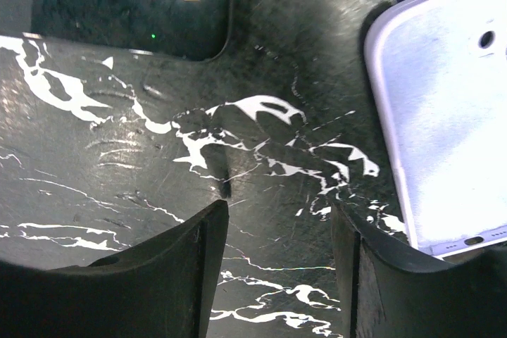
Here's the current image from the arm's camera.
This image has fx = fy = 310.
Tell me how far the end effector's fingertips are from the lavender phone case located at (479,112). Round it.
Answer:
It's 0.10 meters.
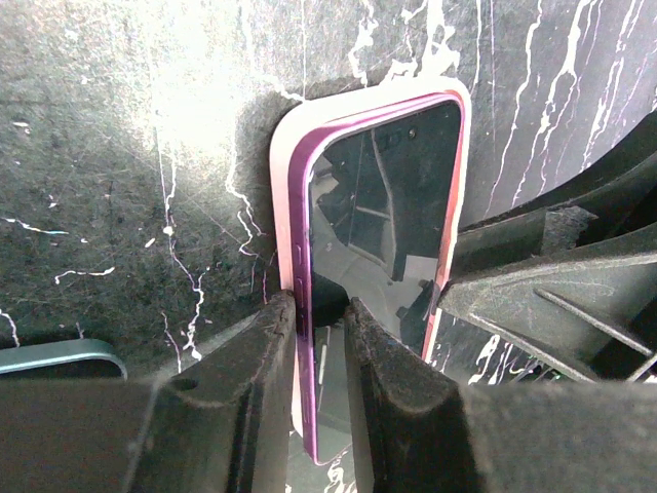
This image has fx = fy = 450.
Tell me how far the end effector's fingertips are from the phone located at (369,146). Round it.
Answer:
It's 0.06 meters.
